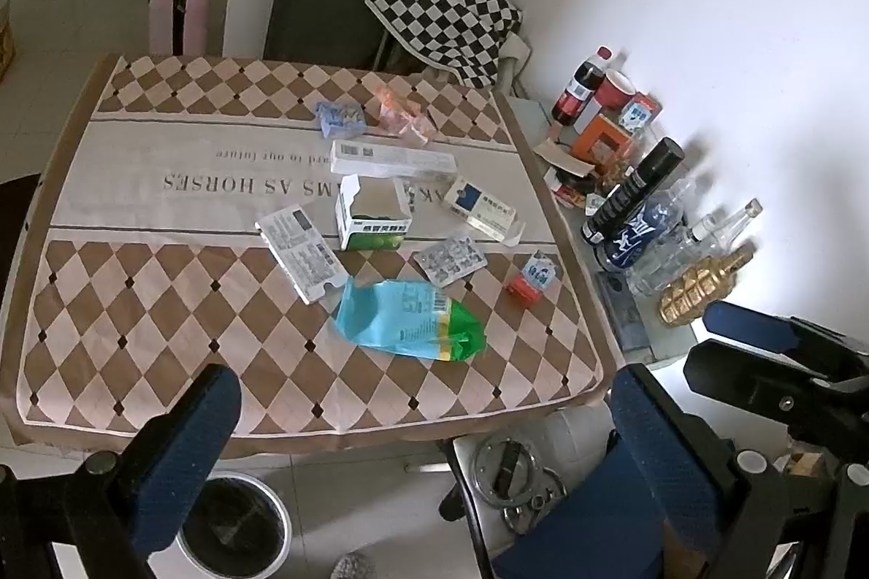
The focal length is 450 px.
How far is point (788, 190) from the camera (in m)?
0.564
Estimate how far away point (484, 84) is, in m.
1.276
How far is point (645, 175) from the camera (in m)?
0.647
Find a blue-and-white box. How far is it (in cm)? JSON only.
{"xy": [483, 207], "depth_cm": 72.9}
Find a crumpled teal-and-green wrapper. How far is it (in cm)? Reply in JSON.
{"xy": [410, 320], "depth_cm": 54.3}
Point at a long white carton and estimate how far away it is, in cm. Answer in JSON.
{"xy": [395, 161], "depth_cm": 70.7}
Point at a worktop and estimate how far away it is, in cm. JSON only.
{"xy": [77, 295], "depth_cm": 43.1}
